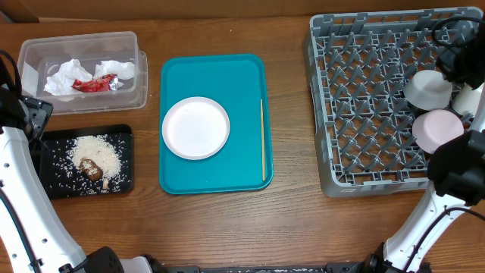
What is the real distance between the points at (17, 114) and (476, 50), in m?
0.75
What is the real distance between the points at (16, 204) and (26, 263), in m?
0.06
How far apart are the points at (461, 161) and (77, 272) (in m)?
0.54
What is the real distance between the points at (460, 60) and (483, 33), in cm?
11.2
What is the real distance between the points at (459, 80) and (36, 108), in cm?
81.8
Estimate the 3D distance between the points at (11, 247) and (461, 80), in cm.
83.3
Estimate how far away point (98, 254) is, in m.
0.42
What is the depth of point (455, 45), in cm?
72.5
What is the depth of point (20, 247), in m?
0.37
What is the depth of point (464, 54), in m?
0.68
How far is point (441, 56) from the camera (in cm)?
72.5
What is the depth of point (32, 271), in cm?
36.7
